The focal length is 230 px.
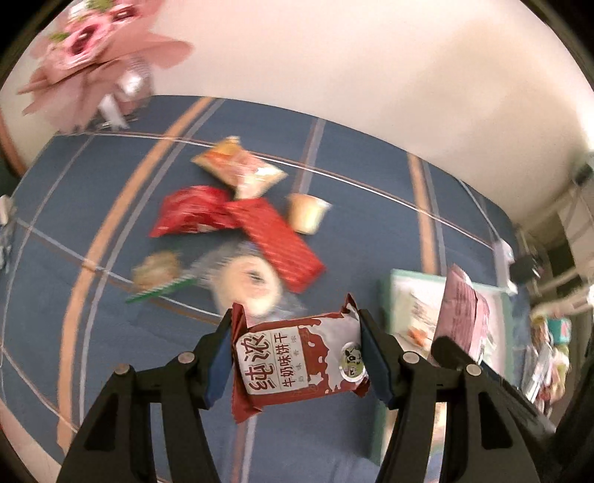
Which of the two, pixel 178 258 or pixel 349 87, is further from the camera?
pixel 349 87

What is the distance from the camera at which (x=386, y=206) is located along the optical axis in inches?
12.65

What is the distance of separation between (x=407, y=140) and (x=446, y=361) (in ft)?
1.416

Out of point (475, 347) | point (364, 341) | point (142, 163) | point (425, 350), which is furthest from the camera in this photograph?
point (142, 163)

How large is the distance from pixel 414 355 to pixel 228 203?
0.224 metres

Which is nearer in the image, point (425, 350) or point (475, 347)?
point (475, 347)

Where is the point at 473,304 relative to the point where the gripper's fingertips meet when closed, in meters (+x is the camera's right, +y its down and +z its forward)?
(0.135, 0.003, 0.001)

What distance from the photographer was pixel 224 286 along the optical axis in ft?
0.608

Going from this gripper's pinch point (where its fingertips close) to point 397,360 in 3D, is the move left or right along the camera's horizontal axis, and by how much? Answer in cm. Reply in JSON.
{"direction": "right", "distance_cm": 3.8}

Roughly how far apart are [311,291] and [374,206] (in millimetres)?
165

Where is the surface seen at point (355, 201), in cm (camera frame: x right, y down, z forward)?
(8.5, -7.6, 31.1)

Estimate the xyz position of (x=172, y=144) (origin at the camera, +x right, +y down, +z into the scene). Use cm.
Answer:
(-19.3, -17.3, 28.8)

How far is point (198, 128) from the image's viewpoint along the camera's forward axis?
312 millimetres

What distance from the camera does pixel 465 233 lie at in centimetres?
35.4

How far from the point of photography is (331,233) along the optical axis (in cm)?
27.9

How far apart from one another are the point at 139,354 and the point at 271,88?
459 millimetres

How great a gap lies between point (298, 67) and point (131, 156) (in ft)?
1.046

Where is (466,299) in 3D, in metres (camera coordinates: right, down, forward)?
(0.131, 0.034, 0.138)

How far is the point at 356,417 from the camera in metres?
0.196

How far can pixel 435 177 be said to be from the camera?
15.69 inches

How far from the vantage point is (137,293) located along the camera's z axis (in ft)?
0.652

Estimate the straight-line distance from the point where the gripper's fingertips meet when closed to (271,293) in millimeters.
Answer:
70

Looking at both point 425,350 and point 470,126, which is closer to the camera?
point 425,350

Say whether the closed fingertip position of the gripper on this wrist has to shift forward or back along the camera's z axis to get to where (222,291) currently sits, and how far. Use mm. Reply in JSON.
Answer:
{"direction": "forward", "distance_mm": 54}

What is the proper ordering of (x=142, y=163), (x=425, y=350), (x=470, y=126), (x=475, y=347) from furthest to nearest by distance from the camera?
1. (x=470, y=126)
2. (x=142, y=163)
3. (x=425, y=350)
4. (x=475, y=347)

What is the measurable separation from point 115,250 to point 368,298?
31.0 centimetres

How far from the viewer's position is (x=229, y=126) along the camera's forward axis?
32.6 centimetres
